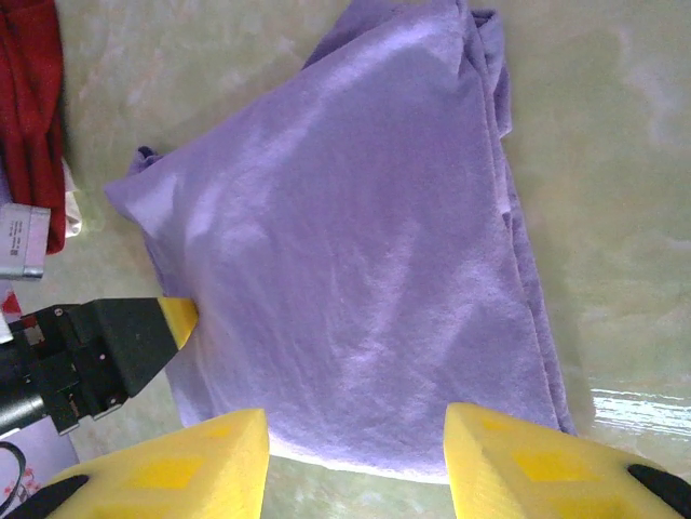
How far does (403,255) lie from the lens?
7.00 inches

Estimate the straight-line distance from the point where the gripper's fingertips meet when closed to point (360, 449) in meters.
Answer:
0.13

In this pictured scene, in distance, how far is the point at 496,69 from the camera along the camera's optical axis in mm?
153

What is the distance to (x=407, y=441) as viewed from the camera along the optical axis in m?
0.19

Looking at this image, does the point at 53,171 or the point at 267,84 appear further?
the point at 53,171

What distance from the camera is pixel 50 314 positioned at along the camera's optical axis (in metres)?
0.23

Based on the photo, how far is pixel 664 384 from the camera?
16.0 cm

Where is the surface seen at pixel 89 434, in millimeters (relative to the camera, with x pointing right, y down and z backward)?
(-351, 235, -562)

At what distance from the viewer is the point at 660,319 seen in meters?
0.15

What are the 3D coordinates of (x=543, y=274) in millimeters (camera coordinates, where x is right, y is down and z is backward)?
(81, 6, -174)

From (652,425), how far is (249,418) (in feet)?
0.55

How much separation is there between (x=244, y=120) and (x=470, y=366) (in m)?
0.15

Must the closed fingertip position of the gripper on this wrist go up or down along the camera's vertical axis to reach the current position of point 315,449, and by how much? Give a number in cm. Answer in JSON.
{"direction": "down", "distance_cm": 6.3}

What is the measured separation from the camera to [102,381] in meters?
0.23

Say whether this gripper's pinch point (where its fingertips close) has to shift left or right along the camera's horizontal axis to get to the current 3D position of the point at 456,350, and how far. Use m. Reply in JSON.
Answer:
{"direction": "right", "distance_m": 0.043}

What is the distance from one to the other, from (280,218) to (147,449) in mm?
148

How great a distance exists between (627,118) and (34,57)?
0.40m

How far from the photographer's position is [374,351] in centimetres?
19.5

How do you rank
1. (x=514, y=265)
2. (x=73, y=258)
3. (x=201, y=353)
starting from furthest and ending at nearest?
1. (x=73, y=258)
2. (x=201, y=353)
3. (x=514, y=265)

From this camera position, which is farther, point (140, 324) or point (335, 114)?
point (140, 324)

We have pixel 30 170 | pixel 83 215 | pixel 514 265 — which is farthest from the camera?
pixel 83 215

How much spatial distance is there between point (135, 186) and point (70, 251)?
0.749 ft

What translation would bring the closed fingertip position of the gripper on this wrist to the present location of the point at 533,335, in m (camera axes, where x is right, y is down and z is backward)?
(0.069, -0.008, -0.067)

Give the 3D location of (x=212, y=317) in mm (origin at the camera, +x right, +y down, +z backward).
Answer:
(-83, 35, -255)

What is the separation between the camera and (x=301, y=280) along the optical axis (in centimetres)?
21.2

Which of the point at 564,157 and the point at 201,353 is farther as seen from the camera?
the point at 201,353

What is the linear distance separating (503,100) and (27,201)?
371mm
